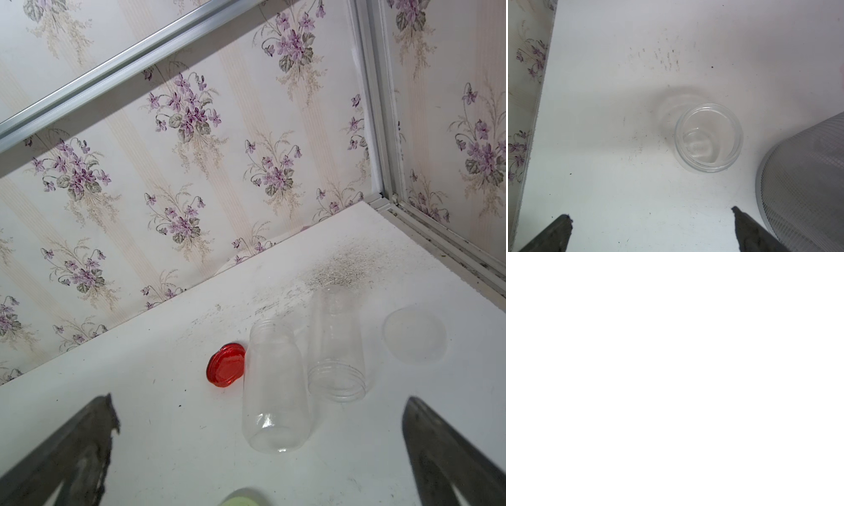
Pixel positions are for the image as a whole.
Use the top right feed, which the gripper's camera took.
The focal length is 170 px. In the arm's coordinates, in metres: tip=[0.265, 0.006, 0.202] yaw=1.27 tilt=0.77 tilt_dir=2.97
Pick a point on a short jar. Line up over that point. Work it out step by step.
Short jar: pixel (708, 138)
Where the gripper would land: (668, 195)
Offset right in the picture ≈ 0.075 m
Offset up in the picture ≈ 0.090 m
Picture right, in the arm's axes = (cos(yaw), sin(yaw)) = (cos(1.27), sin(1.27)) = (0.296, 0.955)
Picture up, in the arm's axes = (-sin(yaw), cos(yaw)) = (-0.955, 0.296)
Move = offset right × picture right + offset up × picture up = 0.075 × (0.296, 0.955) + 0.090 × (-0.955, 0.296) = (-0.064, 0.098) m
New position = tip + move = (0.265, 0.006) + (-0.064, 0.098) = (0.201, 0.104) m
Length of the move = √((-0.064)² + 0.098²) = 0.117 m
Already lined up (within 0.02 m)? 0.117 ≥ 0.02, so no
